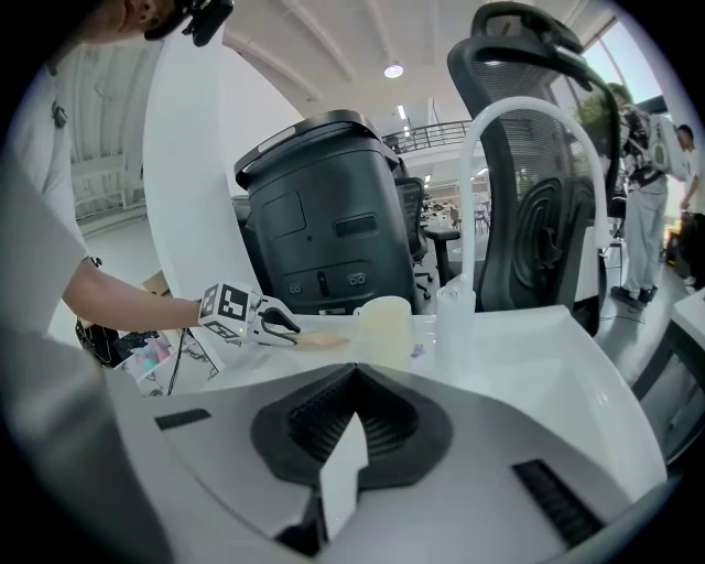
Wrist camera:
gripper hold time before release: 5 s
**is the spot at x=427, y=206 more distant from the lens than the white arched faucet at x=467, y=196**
Yes.

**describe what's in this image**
A fisheye view of a white work surface with a cream mug and a white arched tube on it, a person on the left holding a gripper with a black-and-white marker, and office chairs and other people behind.

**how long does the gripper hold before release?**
5 s

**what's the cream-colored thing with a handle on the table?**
It's a mug.

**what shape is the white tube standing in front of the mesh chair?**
It's a tall upside-down U, like an arch.

